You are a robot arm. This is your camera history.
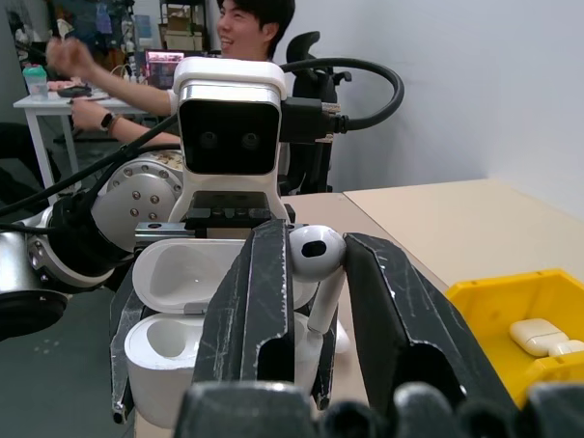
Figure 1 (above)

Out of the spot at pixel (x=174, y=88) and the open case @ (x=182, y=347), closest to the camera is the open case @ (x=182, y=347).
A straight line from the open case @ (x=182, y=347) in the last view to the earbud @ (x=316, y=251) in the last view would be 5.5 cm long.
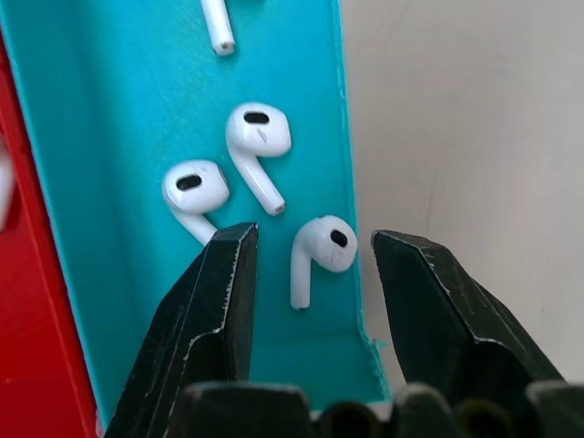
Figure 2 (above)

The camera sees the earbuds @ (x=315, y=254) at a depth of 11.2 cm.
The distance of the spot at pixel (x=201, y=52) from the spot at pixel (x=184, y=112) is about 1.8 cm.
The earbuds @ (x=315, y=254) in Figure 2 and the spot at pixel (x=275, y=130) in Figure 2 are 3.8 cm apart.
